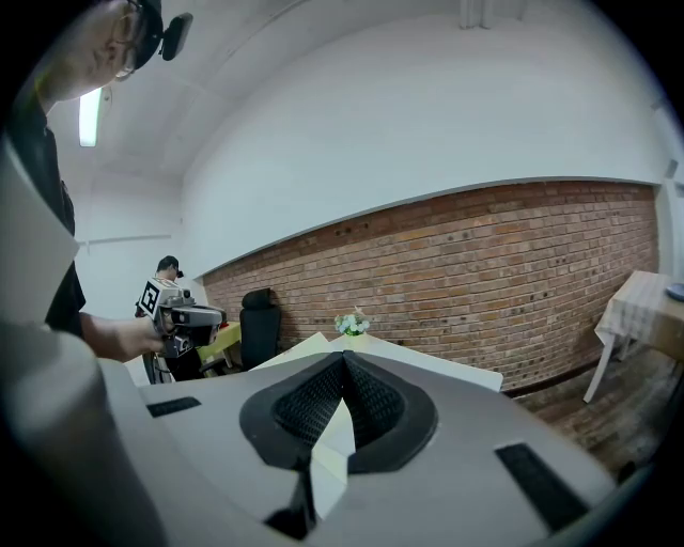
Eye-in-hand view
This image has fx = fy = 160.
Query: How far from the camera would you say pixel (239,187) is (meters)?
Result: 1.135 m
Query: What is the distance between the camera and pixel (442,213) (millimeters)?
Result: 773 mm
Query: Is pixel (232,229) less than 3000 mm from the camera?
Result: yes
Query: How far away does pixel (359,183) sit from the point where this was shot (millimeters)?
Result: 787 mm
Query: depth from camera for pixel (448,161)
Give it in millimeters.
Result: 602 mm
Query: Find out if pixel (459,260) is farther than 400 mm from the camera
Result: yes
